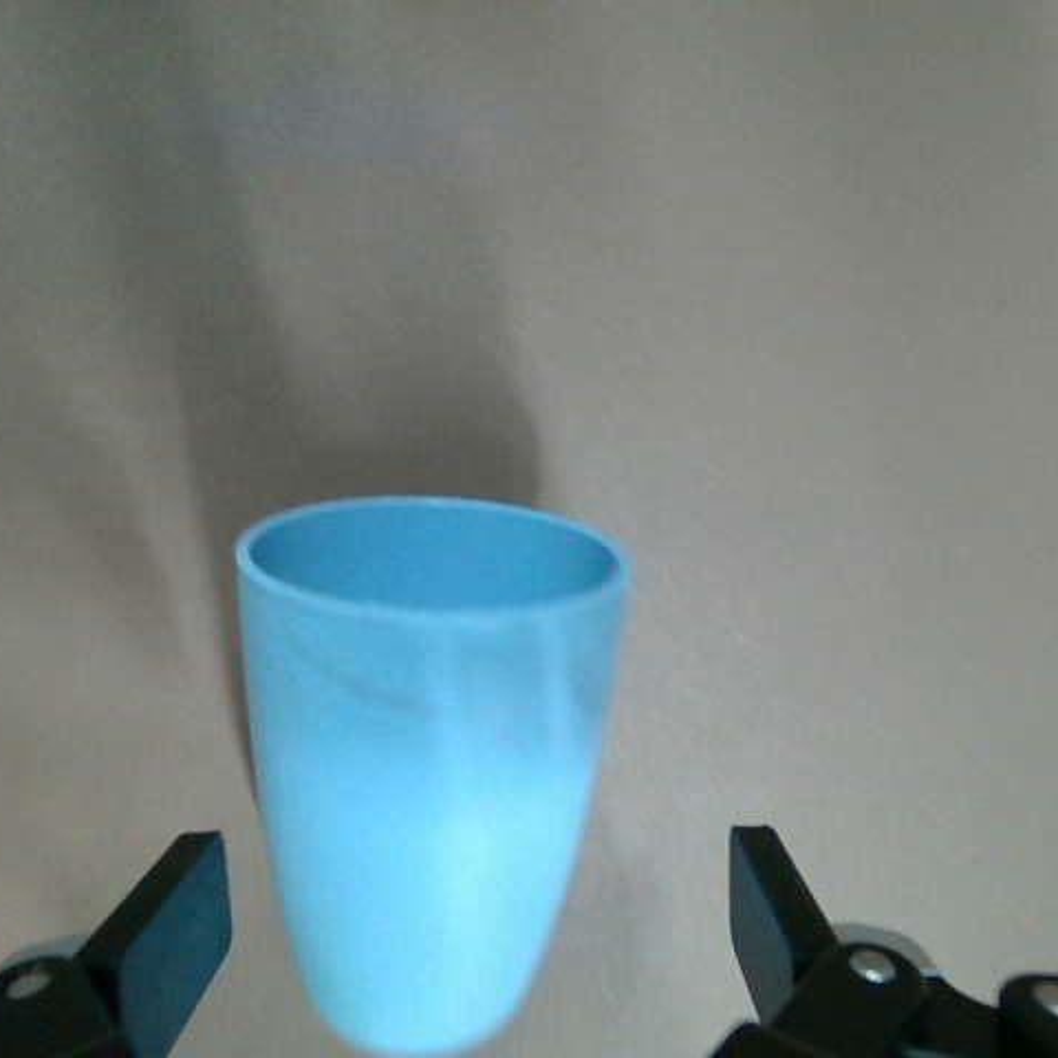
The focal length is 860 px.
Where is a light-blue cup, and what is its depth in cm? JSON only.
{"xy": [430, 640], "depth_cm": 15.2}
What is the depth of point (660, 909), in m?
0.24
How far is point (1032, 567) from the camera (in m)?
0.24
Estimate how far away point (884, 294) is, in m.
0.22
